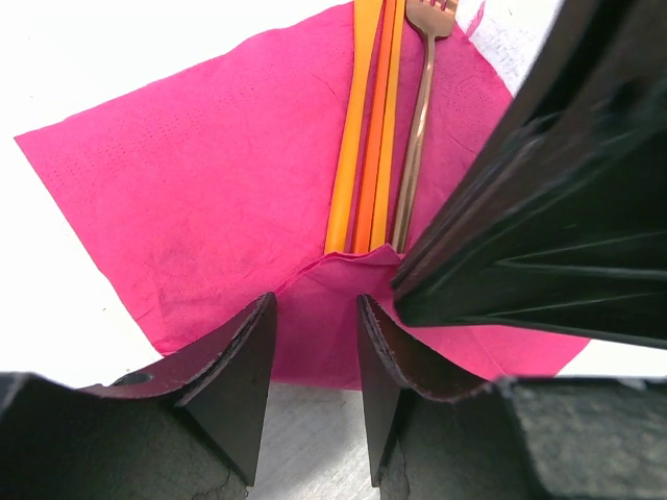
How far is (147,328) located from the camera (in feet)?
0.49

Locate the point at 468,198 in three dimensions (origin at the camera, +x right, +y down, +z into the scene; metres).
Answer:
(0.034, -0.014, 0.102)

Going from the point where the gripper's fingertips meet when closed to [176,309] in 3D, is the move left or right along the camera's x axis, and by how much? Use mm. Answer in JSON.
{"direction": "left", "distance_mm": 52}

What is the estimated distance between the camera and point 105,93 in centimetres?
15.7

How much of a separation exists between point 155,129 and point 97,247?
51mm

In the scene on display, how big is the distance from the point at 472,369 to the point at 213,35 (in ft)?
0.60

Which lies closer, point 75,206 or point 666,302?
point 666,302

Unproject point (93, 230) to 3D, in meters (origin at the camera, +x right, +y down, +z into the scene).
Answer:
(-0.087, -0.009, 0.148)

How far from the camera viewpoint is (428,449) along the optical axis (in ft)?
0.17

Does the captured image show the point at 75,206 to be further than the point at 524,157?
Yes

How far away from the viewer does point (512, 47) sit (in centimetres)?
21.5

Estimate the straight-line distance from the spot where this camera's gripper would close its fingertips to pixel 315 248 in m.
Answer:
0.03

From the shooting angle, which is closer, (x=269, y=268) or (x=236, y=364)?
(x=236, y=364)

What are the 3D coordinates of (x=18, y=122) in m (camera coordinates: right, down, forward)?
(-0.114, -0.048, 0.147)

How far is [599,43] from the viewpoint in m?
0.07

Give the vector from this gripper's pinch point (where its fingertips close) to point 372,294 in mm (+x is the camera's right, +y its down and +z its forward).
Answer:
(21, -1, 15)

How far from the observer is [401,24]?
192 mm

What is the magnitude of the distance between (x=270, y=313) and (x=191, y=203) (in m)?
0.06

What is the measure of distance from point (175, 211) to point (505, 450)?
5.84 inches

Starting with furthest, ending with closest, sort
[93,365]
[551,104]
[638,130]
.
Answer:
1. [93,365]
2. [551,104]
3. [638,130]

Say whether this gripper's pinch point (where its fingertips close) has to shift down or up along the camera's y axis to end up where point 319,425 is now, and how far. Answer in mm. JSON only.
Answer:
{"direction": "down", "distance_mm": 50}

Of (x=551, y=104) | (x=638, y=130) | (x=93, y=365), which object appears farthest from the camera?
(x=93, y=365)

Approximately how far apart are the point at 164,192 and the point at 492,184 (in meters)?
0.12

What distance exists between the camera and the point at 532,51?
21.9 cm

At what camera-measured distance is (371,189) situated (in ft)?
0.58

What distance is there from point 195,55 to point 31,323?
0.12 metres

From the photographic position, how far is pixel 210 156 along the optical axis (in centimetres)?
16.4
